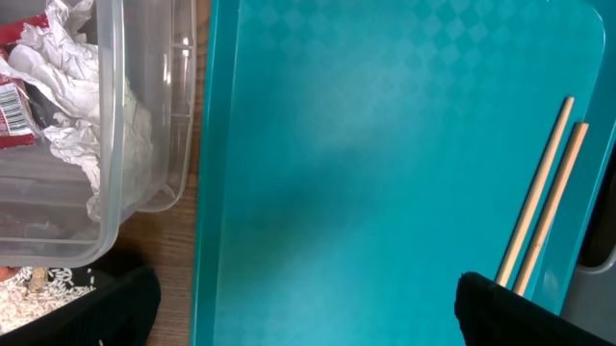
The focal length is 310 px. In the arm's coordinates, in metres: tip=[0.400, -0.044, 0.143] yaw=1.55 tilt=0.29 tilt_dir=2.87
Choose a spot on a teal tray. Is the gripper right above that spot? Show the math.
Teal tray: pixel (383, 101)
Where the gripper would land: (294, 184)
Error right in the image: about 0.066 m
Error up in the image: about 0.062 m
Image right, in the arm's axes = (cos(yaw), sin(yaw)) = (cos(1.55), sin(1.55)) = (0.021, 1.000)
Image up, in the arm's axes = (-sin(yaw), cos(yaw)) = (-1.000, 0.021)
Move = error right * image right + error up * image up = 0.066 * (0.021, 1.000) + 0.062 * (-1.000, 0.021) = (-0.061, 0.067) m
Target = tip + move = (0.400, -0.044) + (-0.061, 0.067) = (0.339, 0.023) m
Length of the move = sqrt((-0.061)^2 + 0.067^2) = 0.091 m
Lined up (within 0.02 m)? 0.091 >= 0.02, so no
